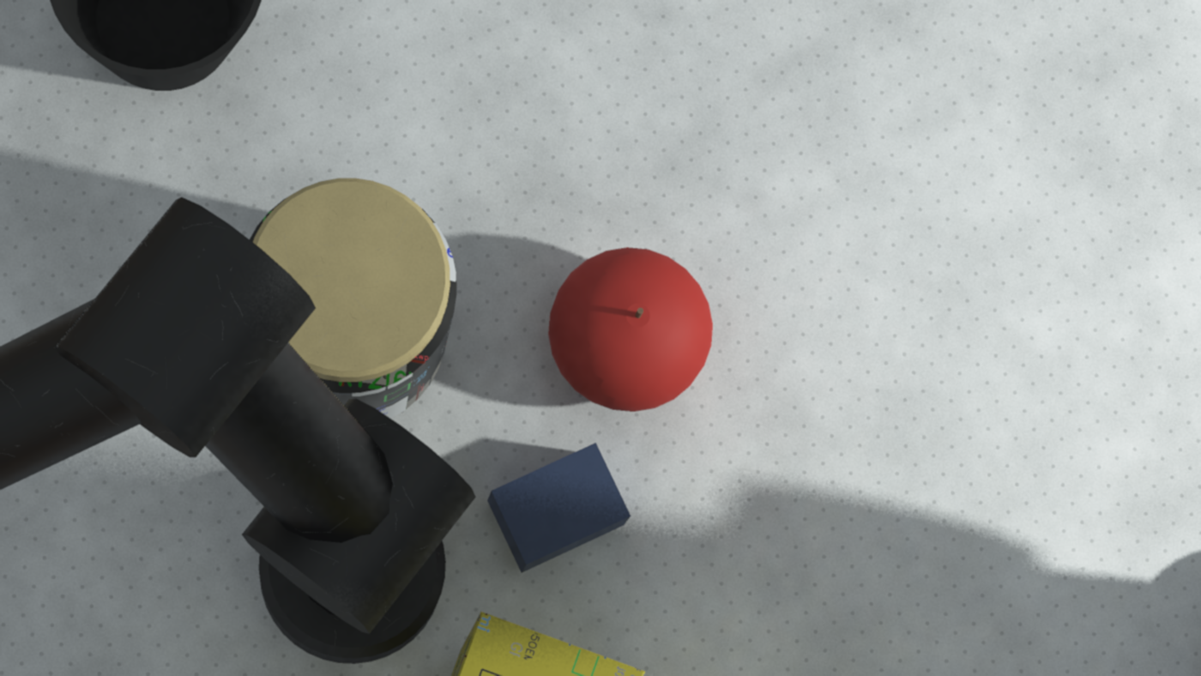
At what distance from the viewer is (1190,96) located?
4.868ft

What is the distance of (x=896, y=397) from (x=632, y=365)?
0.440 ft

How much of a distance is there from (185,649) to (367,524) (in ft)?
0.774

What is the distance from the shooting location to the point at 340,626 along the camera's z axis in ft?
4.506

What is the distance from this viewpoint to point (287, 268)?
1313 millimetres

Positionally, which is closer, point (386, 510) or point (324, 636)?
point (386, 510)

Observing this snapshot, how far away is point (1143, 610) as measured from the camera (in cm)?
144.0

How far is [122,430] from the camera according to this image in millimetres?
1122

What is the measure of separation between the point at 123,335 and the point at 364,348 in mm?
243

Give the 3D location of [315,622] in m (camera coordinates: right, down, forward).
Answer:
(-0.117, 0.117, 1.373)

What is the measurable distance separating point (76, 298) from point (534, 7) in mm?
236

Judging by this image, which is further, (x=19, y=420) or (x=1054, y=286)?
(x=1054, y=286)

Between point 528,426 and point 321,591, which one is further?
point 528,426

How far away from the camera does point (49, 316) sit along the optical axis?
142.1cm

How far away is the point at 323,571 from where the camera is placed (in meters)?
1.192

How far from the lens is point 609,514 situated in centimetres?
139.5

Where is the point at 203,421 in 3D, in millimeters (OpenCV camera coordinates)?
(-129, 27, 1086)

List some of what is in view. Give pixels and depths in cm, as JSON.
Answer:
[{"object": "block", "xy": [558, 507], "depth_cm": 139.4}]
